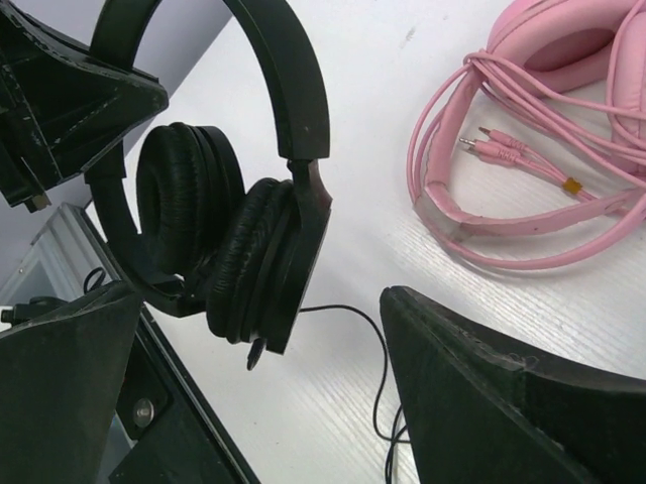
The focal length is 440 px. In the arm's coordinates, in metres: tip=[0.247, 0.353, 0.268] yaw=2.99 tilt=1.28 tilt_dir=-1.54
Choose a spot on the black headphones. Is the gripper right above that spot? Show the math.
Black headphones: pixel (219, 257)
Where the gripper would land: (284, 303)
Gap right in the picture ≈ -0.023 m
Gap up in the picture ≈ 0.018 m
Picture right, in the arm's axes = (cos(yaw), sin(yaw)) = (cos(2.99), sin(2.99)) = (-0.989, 0.151)
Picture up, in the arm's axes = (-sin(yaw), cos(yaw)) = (-0.151, -0.989)
Move = gap right × picture right + gap up × picture up = -0.023 × (-0.989, 0.151) + 0.018 × (-0.151, -0.989) = (0.020, -0.021) m
Target = tip + move = (0.247, 0.353) + (0.020, -0.021) = (0.267, 0.332) m
Distance to move = √(0.020² + (-0.021)²) = 0.029 m
Lined up (within 0.02 m)? 0.029 ≥ 0.02, so no
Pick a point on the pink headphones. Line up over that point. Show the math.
Pink headphones: pixel (563, 42)
Where the gripper would land: (284, 303)
Gap right in the picture ≈ 0.136 m
Gap up in the picture ≈ 0.203 m
Picture right, in the arm's axes = (cos(yaw), sin(yaw)) = (cos(2.99), sin(2.99)) = (-0.989, 0.151)
Picture up, in the arm's axes = (-sin(yaw), cos(yaw)) = (-0.151, -0.989)
Move = gap right × picture right + gap up × picture up = 0.136 × (-0.989, 0.151) + 0.203 × (-0.151, -0.989) = (-0.165, -0.180) m
Target = tip + move = (0.247, 0.353) + (-0.165, -0.180) = (0.082, 0.173) m
Distance to move = √((-0.165)² + (-0.180)²) = 0.244 m
Already lined up (within 0.02 m)? 0.244 ≥ 0.02, so no
